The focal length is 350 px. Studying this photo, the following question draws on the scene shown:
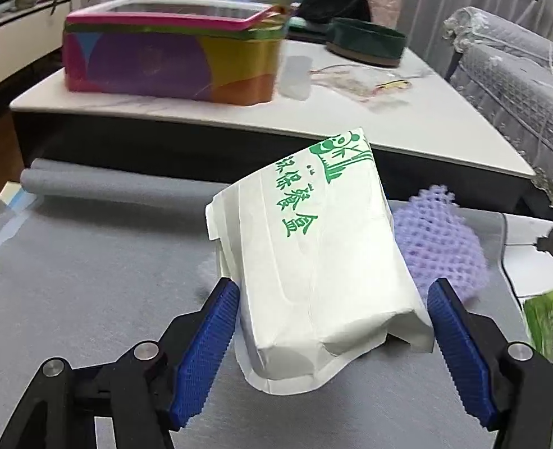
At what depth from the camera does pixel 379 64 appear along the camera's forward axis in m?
0.522

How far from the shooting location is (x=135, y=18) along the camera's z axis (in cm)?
25.7

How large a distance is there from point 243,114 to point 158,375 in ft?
0.865

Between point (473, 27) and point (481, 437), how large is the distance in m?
1.701

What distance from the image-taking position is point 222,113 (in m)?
0.300

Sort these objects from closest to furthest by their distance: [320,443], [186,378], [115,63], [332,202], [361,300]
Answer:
[186,378] < [361,300] < [332,202] < [320,443] < [115,63]

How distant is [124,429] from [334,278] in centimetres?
7.4

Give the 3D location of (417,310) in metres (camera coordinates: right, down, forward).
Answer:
(0.040, 0.026, 0.093)

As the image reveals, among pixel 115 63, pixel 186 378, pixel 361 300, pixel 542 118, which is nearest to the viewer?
pixel 186 378

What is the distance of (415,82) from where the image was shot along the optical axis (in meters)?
0.479

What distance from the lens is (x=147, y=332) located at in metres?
0.241

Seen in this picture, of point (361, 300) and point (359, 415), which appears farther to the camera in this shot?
point (359, 415)

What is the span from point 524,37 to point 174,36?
181.4 centimetres

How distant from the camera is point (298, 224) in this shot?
0.402 ft

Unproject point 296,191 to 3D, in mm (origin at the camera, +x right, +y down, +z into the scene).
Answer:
(8, -13, 131)

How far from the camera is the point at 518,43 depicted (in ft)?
4.081

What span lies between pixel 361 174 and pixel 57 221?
316mm

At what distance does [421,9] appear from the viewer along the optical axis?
1.657 meters

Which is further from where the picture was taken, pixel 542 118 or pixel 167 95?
pixel 542 118

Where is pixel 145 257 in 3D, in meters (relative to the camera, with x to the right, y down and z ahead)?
(-0.118, 0.031, 0.294)

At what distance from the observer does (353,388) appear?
223 millimetres

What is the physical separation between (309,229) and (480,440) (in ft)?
0.714

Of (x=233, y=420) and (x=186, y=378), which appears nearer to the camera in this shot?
(x=186, y=378)
